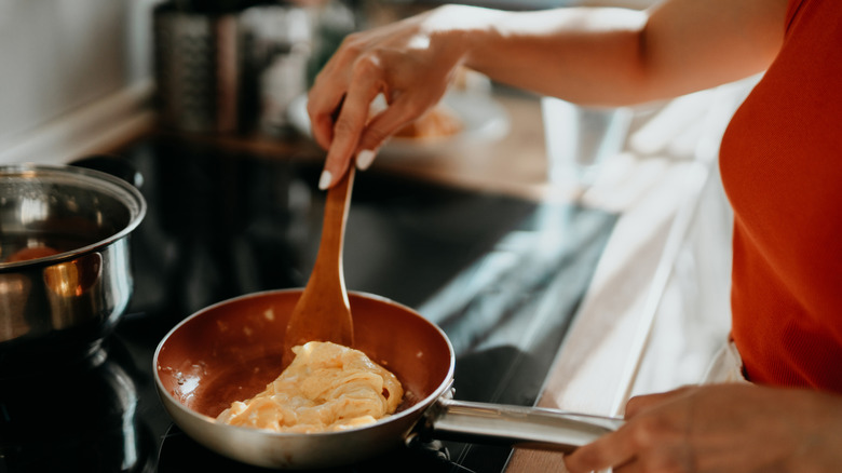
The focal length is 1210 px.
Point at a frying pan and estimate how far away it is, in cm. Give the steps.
Pixel: (388, 338)
Endpoints: (154, 361), (621, 422)
Size in the image = sqrt((621 - 154)^2 + (422 - 361)^2) = 471 px
Physical size ≈ 33.2 cm
Depth = focal length * physical size / size in the image = 1210 * 33.2 / 471 = 85.3 cm
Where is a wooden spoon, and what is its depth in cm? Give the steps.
Pixel: (326, 282)
Endpoints: (287, 364), (352, 163)
Size in the image = sqrt((352 - 287)^2 + (364 - 163)^2) = 211 px
Physical size ≈ 15.6 cm
Depth = focal length * physical size / size in the image = 1210 * 15.6 / 211 = 89.5 cm
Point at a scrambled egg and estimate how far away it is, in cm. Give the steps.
Pixel: (321, 393)
Endpoints: (217, 417), (396, 378)
Size in the image = sqrt((396 - 217)^2 + (417 - 378)^2) = 183 px
Physical size ≈ 12.4 cm
Depth = focal length * physical size / size in the image = 1210 * 12.4 / 183 = 82.0 cm
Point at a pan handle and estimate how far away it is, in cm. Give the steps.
Pixel: (515, 426)
Endpoints: (426, 419), (614, 430)
Size in the image = sqrt((614 - 426)^2 + (430 - 419)^2) = 188 px
Physical size ≈ 11.6 cm
Depth = focal length * physical size / size in the image = 1210 * 11.6 / 188 = 74.7 cm
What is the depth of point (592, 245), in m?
1.148
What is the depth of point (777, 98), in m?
0.847
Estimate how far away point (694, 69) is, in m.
1.005
